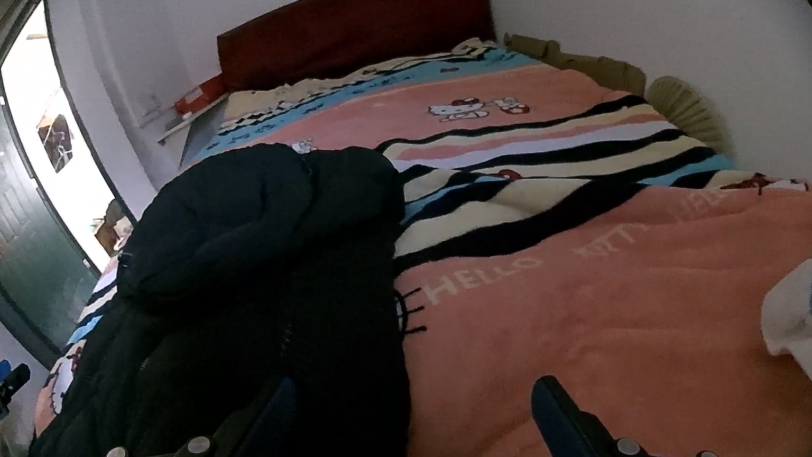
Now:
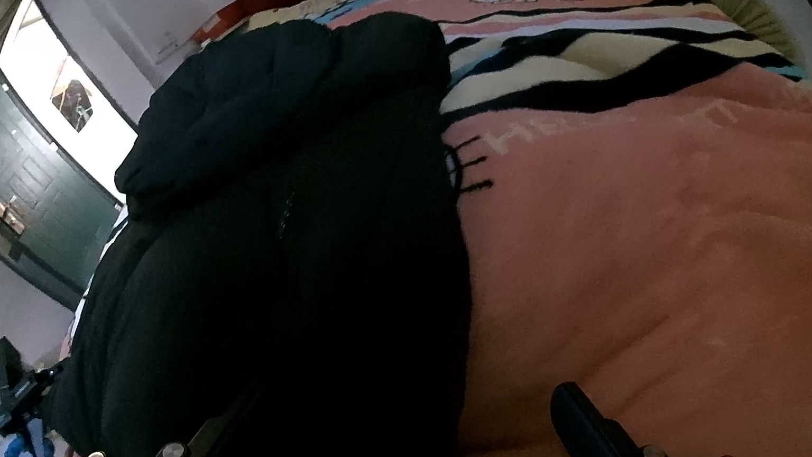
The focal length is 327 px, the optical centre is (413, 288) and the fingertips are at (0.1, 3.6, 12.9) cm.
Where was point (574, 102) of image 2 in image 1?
[497, 242]
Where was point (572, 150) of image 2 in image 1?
[482, 299]
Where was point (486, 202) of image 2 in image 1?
[421, 341]
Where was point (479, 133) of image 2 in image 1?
[420, 284]
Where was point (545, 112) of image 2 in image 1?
[471, 261]
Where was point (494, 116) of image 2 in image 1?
[432, 267]
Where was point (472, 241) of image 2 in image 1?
[410, 368]
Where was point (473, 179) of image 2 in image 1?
[414, 324]
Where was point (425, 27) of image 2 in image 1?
[387, 172]
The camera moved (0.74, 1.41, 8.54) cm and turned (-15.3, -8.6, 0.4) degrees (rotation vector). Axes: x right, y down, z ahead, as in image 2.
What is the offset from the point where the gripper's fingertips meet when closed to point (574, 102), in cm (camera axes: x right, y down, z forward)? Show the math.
In image 1: (497, 242)
Lens distortion: too large to triangulate
Depth ~ 19.1 cm
Right of the camera ~ 11.8 cm
Down from the camera ~ -13.7 cm
Offset = (right, down, depth) - fingertips = (11.8, -13.7, 19.1) - (0.1, 3.6, 12.9) = (11.7, -17.3, 6.2) cm
Is that point where the fingertips would close? no
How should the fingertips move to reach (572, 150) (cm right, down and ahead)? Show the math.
In image 1: (482, 299)
Lens distortion: too large to triangulate
Depth ~ 13.9 cm
Right of the camera ~ 7.9 cm
Down from the camera ~ -6.9 cm
Offset = (right, down, depth) - fingertips = (7.9, -6.9, 13.9) - (0.1, 3.6, 12.9) = (7.8, -10.5, 1.0) cm
Is that point where the fingertips would close? no
